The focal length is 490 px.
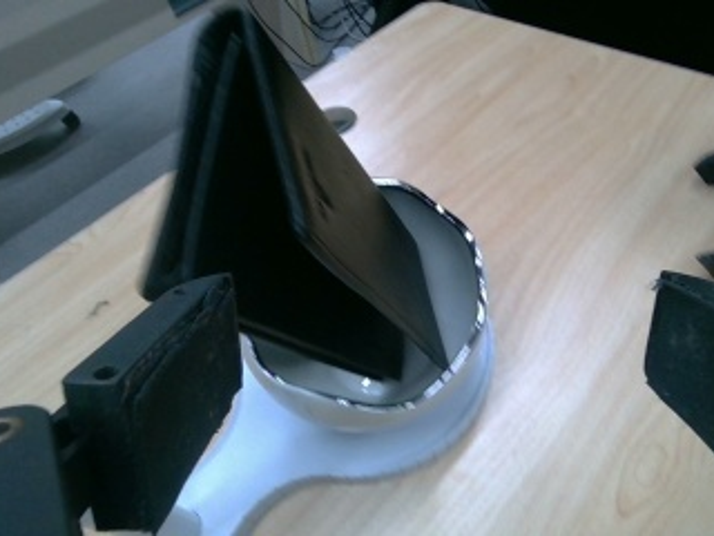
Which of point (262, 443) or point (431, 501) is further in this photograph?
point (262, 443)

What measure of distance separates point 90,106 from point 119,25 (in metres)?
0.628

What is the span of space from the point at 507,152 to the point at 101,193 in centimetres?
134.2

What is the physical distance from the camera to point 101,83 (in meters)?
1.792

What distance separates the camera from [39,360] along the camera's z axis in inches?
14.87

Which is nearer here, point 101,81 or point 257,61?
point 257,61

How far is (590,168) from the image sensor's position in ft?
1.266

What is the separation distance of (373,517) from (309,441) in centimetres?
5.5

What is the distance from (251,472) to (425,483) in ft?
0.326

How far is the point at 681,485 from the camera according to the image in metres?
0.240

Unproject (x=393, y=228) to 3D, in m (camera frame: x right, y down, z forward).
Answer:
(0.020, -0.021, 0.258)

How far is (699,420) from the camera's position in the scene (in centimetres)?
7.7

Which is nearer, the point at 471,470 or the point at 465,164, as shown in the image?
the point at 471,470

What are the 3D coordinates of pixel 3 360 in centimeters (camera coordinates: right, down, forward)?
(-26.7, 7.0, 38.4)

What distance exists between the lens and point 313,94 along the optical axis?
0.525 meters

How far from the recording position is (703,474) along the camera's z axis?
24.1 centimetres

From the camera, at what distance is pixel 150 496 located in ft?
0.220

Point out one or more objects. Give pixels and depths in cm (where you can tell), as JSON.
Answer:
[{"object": "round white dish", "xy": [480, 336], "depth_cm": 24.0}, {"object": "black folded wallet", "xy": [306, 224]}, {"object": "flat white handle", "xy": [264, 470], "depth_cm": 28.0}]
